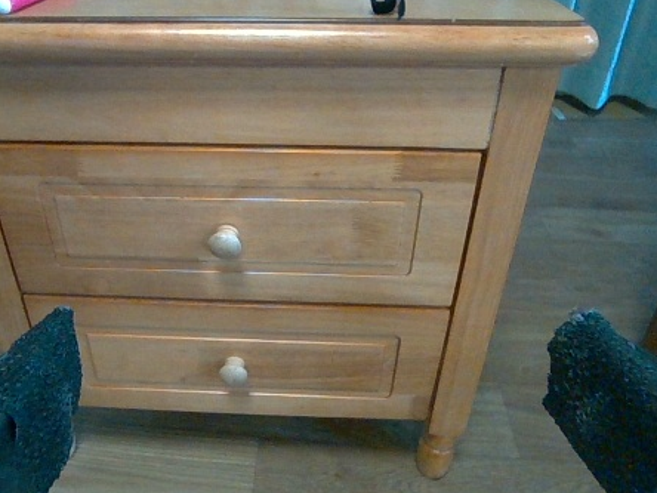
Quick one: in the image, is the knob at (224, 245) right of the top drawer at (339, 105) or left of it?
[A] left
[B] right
[A] left
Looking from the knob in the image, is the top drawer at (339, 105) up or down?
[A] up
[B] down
[A] up
